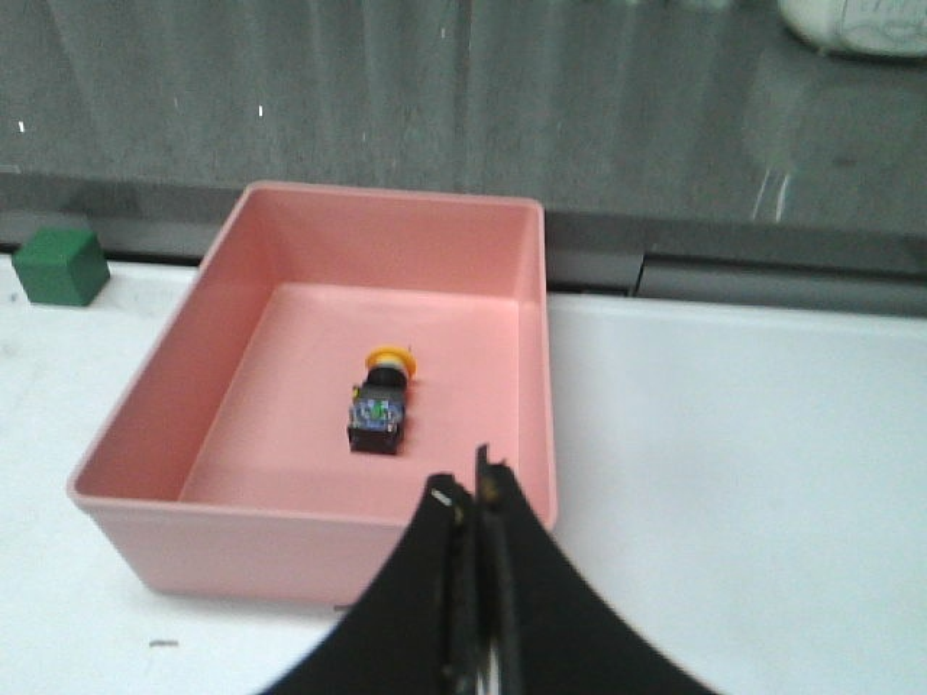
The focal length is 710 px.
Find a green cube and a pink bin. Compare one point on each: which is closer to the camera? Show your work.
Green cube: at (60, 267), depth: about 57.6 cm
Pink bin: at (223, 481), depth: about 47.8 cm
Compare the depths: 47.8 < 57.6
Closer to the camera: pink bin
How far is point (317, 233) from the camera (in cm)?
59.7
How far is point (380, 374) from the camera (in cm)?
51.6
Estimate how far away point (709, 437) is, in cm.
53.4
